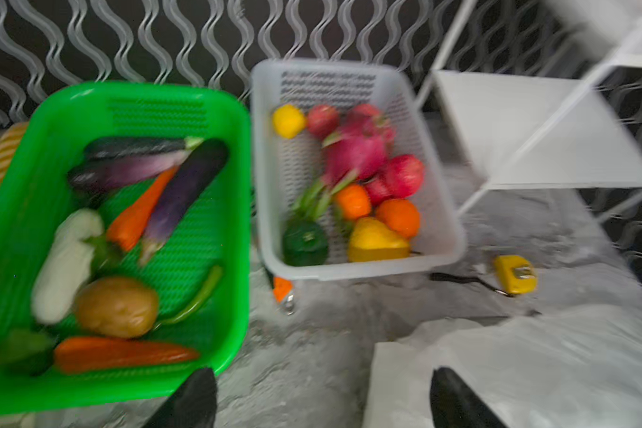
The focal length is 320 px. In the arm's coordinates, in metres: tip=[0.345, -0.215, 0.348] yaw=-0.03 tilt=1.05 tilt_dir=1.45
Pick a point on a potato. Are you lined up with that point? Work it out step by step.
Potato: pixel (116, 306)
Where the gripper would land, going straight down: (272, 419)
Offset right in the image: about -0.181 m
Offset up in the image: about 0.097 m
Image right, in the arm's axes = (cos(yaw), sin(yaw)) = (cos(-0.03), sin(-0.03)) = (1.000, -0.030)
Image up, in the arm's axes = (-sin(yaw), cos(yaw)) = (0.030, 1.000)
Move = offset right * image right + offset up * image up = -0.181 * (1.000, -0.030) + 0.097 * (0.030, 1.000) = (-0.178, 0.102) m
New position = tip + move = (0.345, -0.215) + (-0.178, 0.102) = (0.167, -0.113) m
Distance to move = sqrt((-0.178)^2 + 0.102^2) = 0.205 m
Lined up (within 0.02 m)? 0.205 >= 0.02, so no
